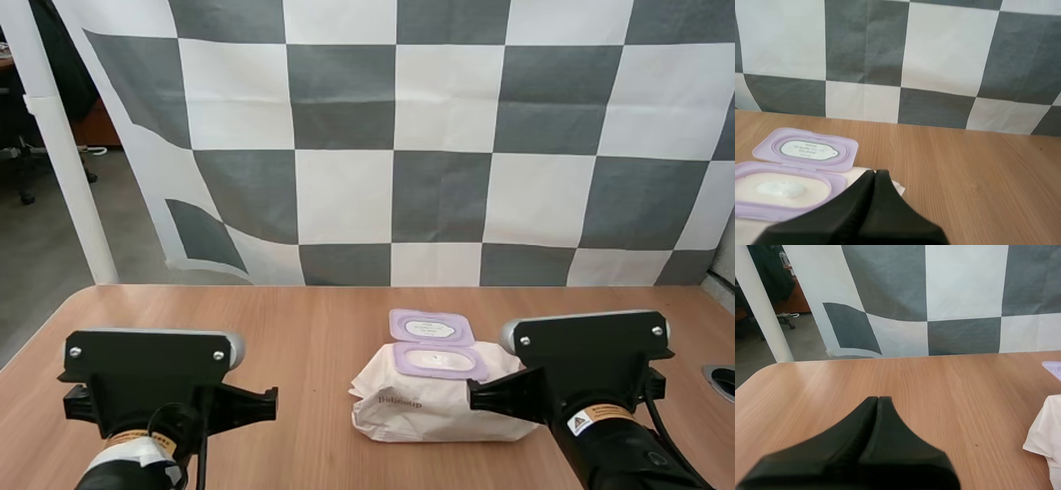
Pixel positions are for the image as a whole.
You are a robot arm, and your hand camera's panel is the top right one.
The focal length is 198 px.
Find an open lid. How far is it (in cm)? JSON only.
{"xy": [806, 148], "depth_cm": 24.3}
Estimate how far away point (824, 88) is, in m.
0.41
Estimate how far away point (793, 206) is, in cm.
16.4
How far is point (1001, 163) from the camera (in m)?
0.36
